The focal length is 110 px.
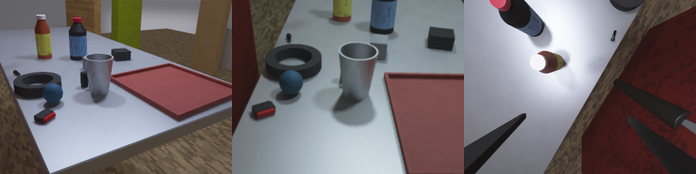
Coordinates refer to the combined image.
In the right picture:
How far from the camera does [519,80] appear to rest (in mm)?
364

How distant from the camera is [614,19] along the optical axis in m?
0.318

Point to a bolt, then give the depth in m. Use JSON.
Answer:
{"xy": [613, 35], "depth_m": 0.319}

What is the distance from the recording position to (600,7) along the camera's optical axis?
312 mm

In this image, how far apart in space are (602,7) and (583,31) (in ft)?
0.274

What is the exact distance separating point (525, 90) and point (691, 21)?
0.857m

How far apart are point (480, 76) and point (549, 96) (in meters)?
0.237

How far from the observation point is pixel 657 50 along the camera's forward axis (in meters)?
0.704

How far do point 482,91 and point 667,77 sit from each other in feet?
2.546

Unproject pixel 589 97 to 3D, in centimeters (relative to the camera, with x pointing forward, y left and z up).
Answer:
(113.8, -10.3, -11.2)

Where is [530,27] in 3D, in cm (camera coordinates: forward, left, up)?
(26.5, 12.1, 14.6)

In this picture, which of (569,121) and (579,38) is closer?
(579,38)

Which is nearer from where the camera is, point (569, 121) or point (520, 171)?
point (569, 121)

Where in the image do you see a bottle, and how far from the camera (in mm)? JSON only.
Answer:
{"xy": [550, 62], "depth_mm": 228}

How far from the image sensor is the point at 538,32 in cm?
31.2

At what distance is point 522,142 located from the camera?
16.49 inches

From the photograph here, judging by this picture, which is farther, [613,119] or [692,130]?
[613,119]

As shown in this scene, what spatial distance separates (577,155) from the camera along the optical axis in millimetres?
1307

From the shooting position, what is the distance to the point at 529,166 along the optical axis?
44.5 centimetres
